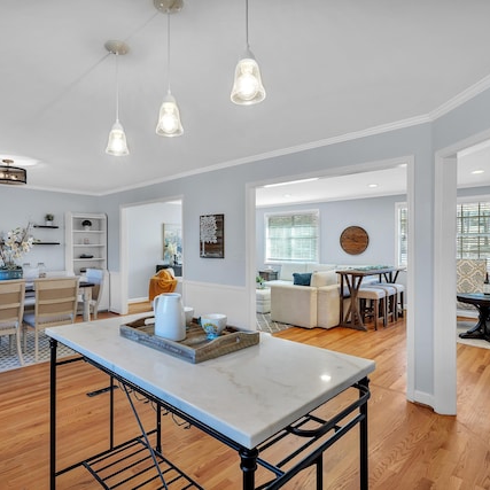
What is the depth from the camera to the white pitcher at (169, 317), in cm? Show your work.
Edges: (171, 292), (171, 341)
Real span across the line of sight ≈ 20.8 cm
Apparent span = 341 - 292 = 49 px
Focal length ≈ 350 px
Depth = focal length × real span / apparent span = 350 × 20.8 / 49 = 148.6 cm
